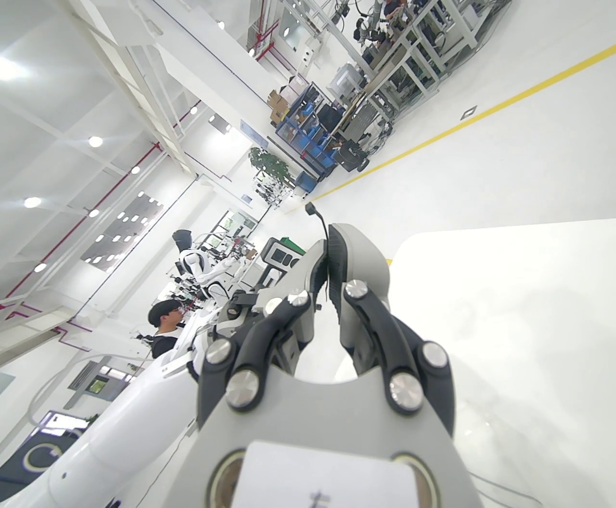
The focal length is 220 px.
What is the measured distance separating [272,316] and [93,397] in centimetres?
752.3

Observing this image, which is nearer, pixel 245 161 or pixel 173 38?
pixel 173 38

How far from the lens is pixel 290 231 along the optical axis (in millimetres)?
4338

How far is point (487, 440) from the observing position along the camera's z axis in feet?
0.73

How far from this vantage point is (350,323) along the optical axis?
3.45 inches

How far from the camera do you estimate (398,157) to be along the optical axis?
2.66 metres

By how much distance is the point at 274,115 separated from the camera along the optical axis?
180.99 inches

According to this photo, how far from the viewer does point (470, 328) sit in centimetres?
29.6

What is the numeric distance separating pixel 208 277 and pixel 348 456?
266.5cm

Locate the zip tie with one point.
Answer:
(323, 226)

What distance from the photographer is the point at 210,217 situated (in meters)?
6.21

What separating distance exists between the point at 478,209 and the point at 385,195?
3.699 feet

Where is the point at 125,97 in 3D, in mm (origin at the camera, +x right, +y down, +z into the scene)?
(-4341, -3017, 4632)

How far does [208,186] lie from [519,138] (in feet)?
22.46

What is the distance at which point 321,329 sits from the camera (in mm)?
1717

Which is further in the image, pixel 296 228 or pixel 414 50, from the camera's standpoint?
pixel 296 228

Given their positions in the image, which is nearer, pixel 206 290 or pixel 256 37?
pixel 206 290

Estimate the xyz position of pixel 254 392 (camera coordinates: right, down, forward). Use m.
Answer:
(-0.019, 0.040, 0.056)
